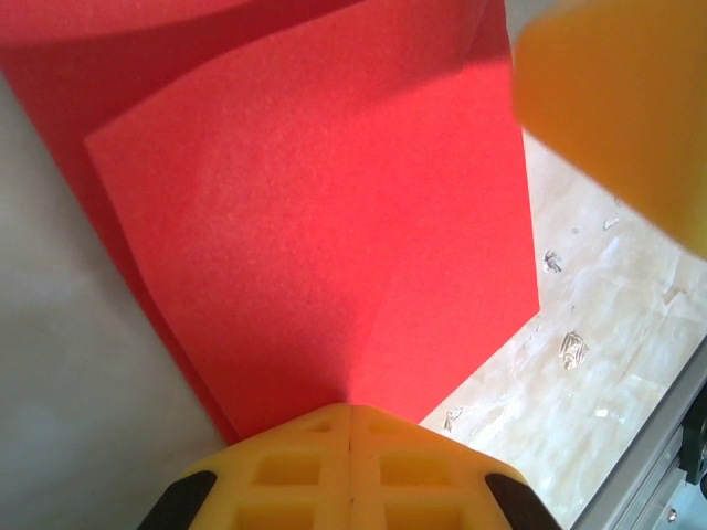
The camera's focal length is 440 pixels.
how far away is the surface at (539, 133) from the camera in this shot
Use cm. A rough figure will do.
7cm
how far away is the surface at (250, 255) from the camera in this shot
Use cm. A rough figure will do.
7cm
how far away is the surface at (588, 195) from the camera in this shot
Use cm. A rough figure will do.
14cm
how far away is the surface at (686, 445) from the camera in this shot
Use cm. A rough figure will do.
30cm
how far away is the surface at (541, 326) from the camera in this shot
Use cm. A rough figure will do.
14cm
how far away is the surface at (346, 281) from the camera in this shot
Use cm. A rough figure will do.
9cm
